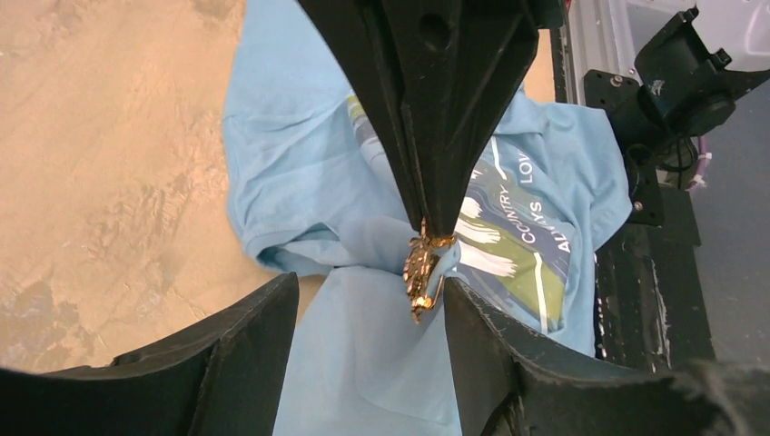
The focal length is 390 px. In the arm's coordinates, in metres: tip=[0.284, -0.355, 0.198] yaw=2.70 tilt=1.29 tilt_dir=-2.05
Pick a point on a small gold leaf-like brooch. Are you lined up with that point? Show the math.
Small gold leaf-like brooch: pixel (423, 258)
Where the gripper would land if lowered straight down: (351, 343)
Error right in the picture ≈ 0.018 m
Error up in the picture ≈ 0.007 m
Picture right, in the arm's axes = (cos(yaw), sin(yaw)) = (cos(2.70), sin(2.70)) = (-0.904, 0.427)
Picture up, in the arm's axes = (-sin(yaw), cos(yaw)) = (-0.427, -0.904)
Move = error right × picture right + error up × picture up = 0.018 × (-0.904, 0.427) + 0.007 × (-0.427, -0.904) = (-0.019, 0.001) m
Target = tip + move = (0.284, -0.355) + (-0.019, 0.001) = (0.265, -0.354) m
Distance to move = √((-0.019)² + 0.001²) = 0.019 m
Lined up (within 0.02 m)? 0.019 < 0.02, so yes
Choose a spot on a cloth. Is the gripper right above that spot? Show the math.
Cloth: pixel (316, 213)
Where the gripper would land if lowered straight down: (351, 343)
Error right in the picture ≈ -0.035 m
Error up in the picture ≈ 0.111 m
Picture right, in the arm's axes = (cos(yaw), sin(yaw)) = (cos(2.70), sin(2.70)) = (-0.904, 0.427)
Picture up, in the arm's axes = (-sin(yaw), cos(yaw)) = (-0.427, -0.904)
Move = error right × picture right + error up × picture up = -0.035 × (-0.904, 0.427) + 0.111 × (-0.427, -0.904) = (-0.016, -0.115) m
Target = tip + move = (0.284, -0.355) + (-0.016, -0.115) = (0.268, -0.470) m
Distance to move = √((-0.016)² + (-0.115)²) = 0.116 m
Lined up (within 0.02 m)? 0.116 ≥ 0.02, so no
